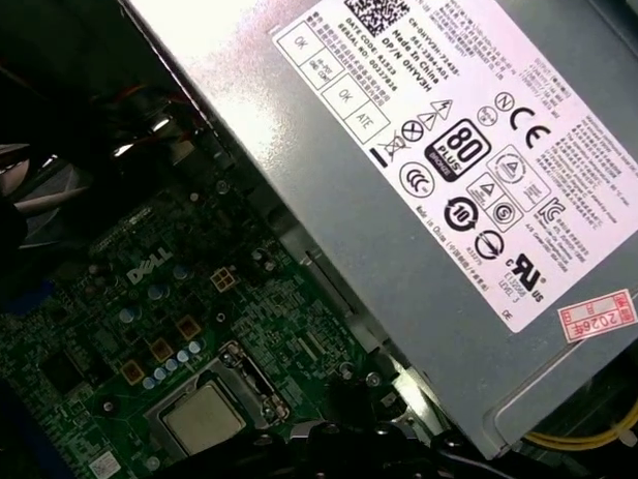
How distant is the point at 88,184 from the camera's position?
6.06 inches

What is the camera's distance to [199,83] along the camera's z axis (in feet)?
0.277

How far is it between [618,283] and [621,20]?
5.5cm

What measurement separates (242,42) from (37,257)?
0.135 metres

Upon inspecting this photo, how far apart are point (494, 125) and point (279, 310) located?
16.0cm

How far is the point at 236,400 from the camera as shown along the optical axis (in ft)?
0.692

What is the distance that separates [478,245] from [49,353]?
228 mm

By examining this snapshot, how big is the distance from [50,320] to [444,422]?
8.50 inches

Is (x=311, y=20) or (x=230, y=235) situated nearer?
(x=311, y=20)

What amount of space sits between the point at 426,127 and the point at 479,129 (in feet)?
0.035

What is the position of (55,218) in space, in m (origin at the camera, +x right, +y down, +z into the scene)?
(-0.104, -0.008, 0.161)

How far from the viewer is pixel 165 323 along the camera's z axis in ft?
0.710

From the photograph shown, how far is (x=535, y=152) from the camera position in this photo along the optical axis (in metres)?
0.082

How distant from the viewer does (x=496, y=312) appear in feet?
0.262

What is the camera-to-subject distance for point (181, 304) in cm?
21.8

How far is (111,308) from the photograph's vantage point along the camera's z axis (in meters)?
0.218

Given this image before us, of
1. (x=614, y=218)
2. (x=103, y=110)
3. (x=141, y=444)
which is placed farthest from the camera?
(x=141, y=444)

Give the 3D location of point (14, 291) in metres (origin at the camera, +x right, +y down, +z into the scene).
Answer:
(-0.126, 0.021, 0.168)

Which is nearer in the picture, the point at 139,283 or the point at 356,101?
the point at 356,101

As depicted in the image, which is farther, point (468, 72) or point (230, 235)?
point (230, 235)

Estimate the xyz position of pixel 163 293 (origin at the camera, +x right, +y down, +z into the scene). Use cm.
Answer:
(-8.2, 2.9, 21.7)

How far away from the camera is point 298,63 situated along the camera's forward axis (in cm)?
8.4

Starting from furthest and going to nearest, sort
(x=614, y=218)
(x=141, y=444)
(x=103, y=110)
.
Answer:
(x=141, y=444) → (x=103, y=110) → (x=614, y=218)
